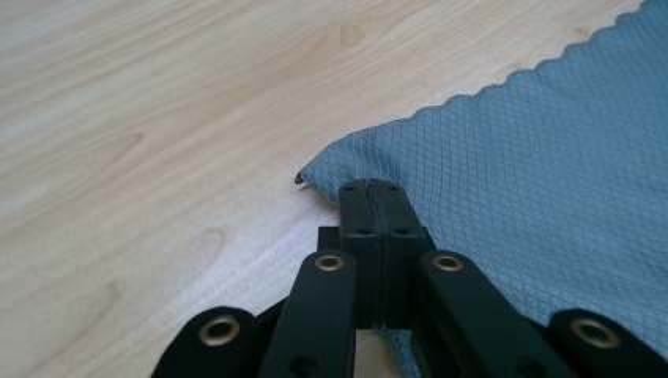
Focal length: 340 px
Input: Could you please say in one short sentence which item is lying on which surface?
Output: The blue-grey cloth is lying on the light wood-grain surface.
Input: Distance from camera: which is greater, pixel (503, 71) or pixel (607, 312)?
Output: Pixel (503, 71).
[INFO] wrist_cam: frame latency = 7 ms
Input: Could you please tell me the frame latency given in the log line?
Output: 7 ms
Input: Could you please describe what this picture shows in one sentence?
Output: A black gripper with its jaws closed is over the corner of a blue-grey textured cloth on a light wood-grain surface.
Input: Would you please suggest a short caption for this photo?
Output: Black gripper at a blue-grey cloth's corner
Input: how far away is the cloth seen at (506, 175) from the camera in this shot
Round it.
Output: Approx. 10 cm.
